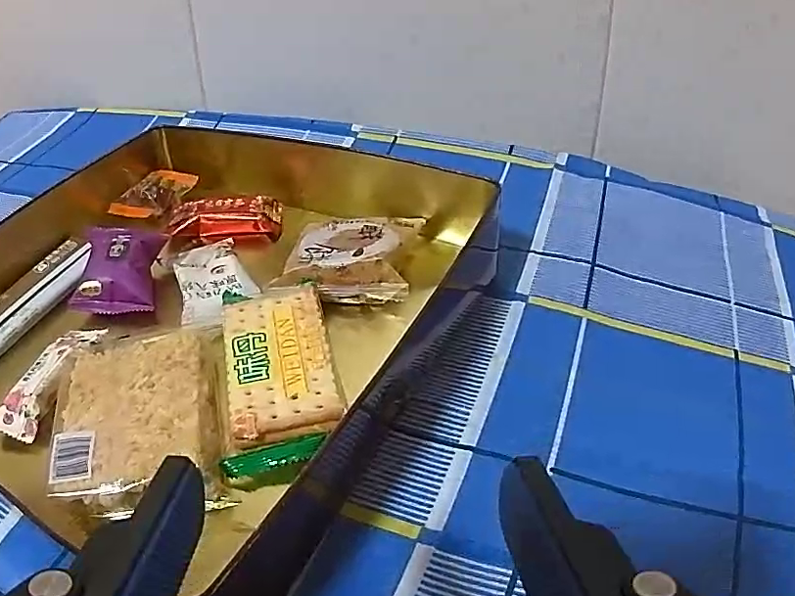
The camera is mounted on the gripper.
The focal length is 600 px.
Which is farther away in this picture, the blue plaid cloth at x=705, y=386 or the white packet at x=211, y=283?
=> The white packet.
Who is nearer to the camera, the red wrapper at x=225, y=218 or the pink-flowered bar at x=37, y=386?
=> The pink-flowered bar.
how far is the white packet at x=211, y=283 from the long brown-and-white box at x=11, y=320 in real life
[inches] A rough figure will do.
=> 5 in.
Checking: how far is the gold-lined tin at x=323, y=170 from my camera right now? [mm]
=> 384 mm.
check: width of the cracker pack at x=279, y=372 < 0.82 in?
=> No.
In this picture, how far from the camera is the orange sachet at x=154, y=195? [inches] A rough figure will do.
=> 16 in.
